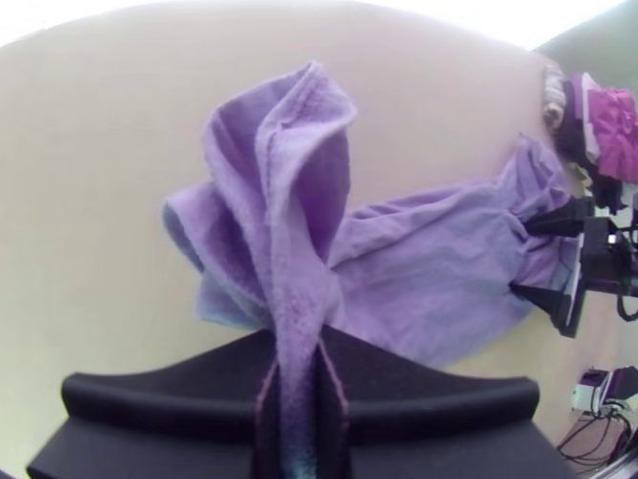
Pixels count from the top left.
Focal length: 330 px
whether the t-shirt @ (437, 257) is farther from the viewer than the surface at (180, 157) Yes
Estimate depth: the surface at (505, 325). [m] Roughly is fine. About 0.34 m
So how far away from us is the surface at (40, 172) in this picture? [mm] About 188 mm
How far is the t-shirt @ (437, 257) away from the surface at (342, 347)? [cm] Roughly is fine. About 25 cm
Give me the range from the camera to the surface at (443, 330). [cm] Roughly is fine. About 30 cm
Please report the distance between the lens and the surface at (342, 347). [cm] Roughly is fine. About 8 cm
